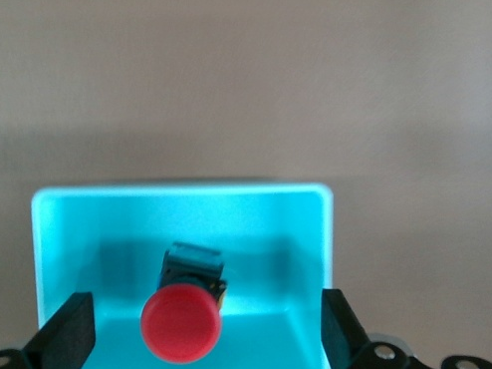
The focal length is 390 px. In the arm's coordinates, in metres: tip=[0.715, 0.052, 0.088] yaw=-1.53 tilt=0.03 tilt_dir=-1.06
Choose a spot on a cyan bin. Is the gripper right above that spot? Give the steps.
Cyan bin: at (182, 209)
Where the gripper would land: (214, 238)
Error right in the picture ≈ -0.021 m
Error up in the picture ≈ 0.020 m
Picture right, in the arm's axes = (cos(yaw), sin(yaw)) = (cos(-1.53), sin(-1.53)) = (0.041, -0.999)
Picture up, in the arm's axes = (-sin(yaw), cos(yaw)) = (0.999, 0.041)
Move = error right · picture right + error up · picture up = -0.021 · (0.041, -0.999) + 0.020 · (0.999, 0.041) = (0.019, 0.022) m
Goal = tip + move = (0.715, 0.052) + (0.019, 0.022) = (0.734, 0.074) m
Length of the move = √(0.019² + 0.022²) = 0.029 m
Lined up (within 0.02 m)? 0.029 ≥ 0.02, so no
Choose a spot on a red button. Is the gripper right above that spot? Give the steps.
Red button: at (180, 324)
Where the gripper would land: (214, 238)
Error right in the picture ≈ -0.015 m
Error up in the picture ≈ -0.016 m
Picture right, in the arm's axes = (cos(yaw), sin(yaw)) = (cos(-1.53), sin(-1.53)) = (0.041, -0.999)
Picture up, in the arm's axes = (-sin(yaw), cos(yaw)) = (0.999, 0.041)
Move = error right · picture right + error up · picture up = -0.015 · (0.041, -0.999) + (-0.016) · (0.999, 0.041) = (-0.017, 0.014) m
Goal = tip + move = (0.715, 0.052) + (-0.017, 0.014) = (0.698, 0.066) m
Length of the move = √((-0.017)² + 0.014²) = 0.022 m
Lined up (within 0.02 m)? 0.022 ≥ 0.02, so no
